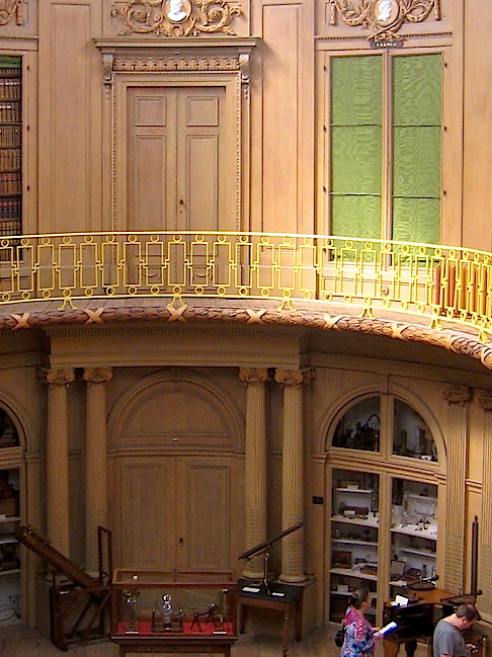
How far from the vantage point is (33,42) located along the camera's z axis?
1323cm

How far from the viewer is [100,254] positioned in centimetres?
1323

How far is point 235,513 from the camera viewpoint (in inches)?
565

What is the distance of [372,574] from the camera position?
13933mm

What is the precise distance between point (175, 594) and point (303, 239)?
15.5 feet

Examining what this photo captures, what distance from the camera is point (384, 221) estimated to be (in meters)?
13.6

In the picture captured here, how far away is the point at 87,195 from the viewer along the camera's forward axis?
44.8 ft

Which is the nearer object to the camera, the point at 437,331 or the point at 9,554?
the point at 437,331

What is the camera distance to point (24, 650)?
1306 cm

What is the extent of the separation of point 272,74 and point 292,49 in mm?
414

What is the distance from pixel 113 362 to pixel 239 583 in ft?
10.5

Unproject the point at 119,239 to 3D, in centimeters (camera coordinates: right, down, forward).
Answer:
(-167, -118, 1364)

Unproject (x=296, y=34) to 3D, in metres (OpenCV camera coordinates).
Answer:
(0.66, -3.88, 13.58)

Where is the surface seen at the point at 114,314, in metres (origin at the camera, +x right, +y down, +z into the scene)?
(-1.60, -0.19, 12.67)

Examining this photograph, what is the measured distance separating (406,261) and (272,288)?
1729 mm

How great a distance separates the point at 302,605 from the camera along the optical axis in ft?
45.1

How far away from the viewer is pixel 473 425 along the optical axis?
507 inches

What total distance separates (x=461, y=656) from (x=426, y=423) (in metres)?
3.27

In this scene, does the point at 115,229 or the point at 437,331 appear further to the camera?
the point at 115,229

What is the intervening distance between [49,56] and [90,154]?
4.58 ft
